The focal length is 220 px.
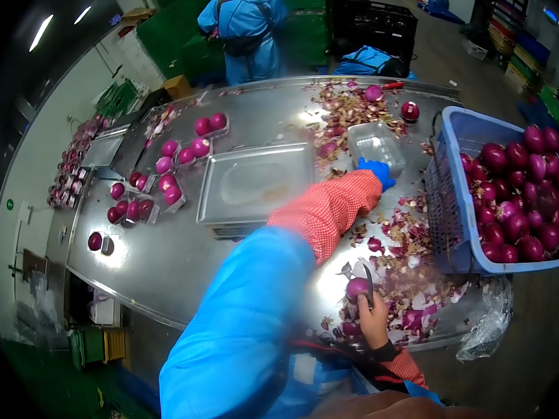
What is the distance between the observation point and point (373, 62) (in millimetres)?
1093

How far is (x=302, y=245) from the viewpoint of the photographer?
11.85 inches

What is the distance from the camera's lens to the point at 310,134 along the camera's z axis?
2.425 ft

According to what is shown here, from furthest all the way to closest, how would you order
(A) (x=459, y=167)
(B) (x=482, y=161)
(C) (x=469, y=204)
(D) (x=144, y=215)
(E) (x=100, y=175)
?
(E) (x=100, y=175)
(D) (x=144, y=215)
(B) (x=482, y=161)
(A) (x=459, y=167)
(C) (x=469, y=204)

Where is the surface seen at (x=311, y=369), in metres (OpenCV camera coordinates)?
(0.031, 0.179, 0.190)

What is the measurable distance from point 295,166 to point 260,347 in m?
0.498

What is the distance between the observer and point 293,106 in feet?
2.719

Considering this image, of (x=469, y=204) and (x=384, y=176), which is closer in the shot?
(x=469, y=204)

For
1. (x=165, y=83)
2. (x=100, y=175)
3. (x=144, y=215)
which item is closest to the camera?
(x=144, y=215)

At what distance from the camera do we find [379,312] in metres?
0.373

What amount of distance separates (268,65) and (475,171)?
4.250 ft

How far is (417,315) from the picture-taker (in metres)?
0.434

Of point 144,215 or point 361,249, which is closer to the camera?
point 361,249

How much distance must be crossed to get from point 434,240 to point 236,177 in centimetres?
60.9

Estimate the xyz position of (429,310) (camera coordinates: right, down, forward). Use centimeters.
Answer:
(40.5, 28.2, 43.4)

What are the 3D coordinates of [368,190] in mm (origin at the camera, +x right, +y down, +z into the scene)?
(168, -37, 384)

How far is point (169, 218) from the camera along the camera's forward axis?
30.29 inches

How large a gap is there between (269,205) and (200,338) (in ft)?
1.443

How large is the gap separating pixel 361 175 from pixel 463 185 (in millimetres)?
223

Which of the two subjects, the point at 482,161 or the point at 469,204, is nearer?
the point at 469,204

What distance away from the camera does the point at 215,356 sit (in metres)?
0.144

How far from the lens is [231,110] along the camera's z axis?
95.1cm

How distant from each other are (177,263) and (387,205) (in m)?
0.738
